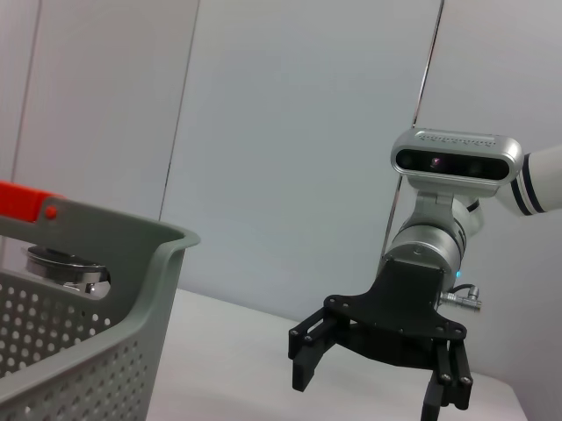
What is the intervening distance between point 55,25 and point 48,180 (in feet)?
0.648

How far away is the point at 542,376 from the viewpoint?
785 mm

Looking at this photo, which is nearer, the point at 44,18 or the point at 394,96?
the point at 44,18

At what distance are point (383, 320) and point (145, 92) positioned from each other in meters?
0.612

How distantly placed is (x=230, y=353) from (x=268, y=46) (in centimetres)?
49.0

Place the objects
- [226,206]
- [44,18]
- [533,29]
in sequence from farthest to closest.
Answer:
[226,206] → [533,29] → [44,18]

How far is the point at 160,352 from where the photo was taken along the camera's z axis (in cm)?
31.4

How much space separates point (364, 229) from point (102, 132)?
42.0 cm

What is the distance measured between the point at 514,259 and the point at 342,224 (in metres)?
0.255

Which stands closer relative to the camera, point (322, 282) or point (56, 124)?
point (56, 124)

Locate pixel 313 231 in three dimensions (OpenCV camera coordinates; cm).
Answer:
(6.2, 2.7, 85.9)

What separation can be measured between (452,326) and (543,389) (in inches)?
21.51

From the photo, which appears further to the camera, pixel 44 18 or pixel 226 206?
pixel 226 206

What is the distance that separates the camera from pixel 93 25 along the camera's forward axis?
0.714m

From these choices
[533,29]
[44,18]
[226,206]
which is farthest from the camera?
[226,206]

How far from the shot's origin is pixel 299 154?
859 mm

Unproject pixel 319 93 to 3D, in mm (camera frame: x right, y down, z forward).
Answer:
(69, -192, 848)

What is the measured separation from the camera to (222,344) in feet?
2.262

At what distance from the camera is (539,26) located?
30.24 inches

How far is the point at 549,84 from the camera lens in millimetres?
768

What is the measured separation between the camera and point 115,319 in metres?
0.361

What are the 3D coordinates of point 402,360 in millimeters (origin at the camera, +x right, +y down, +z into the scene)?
(82, 95, 349)

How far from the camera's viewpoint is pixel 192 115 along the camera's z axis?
902mm
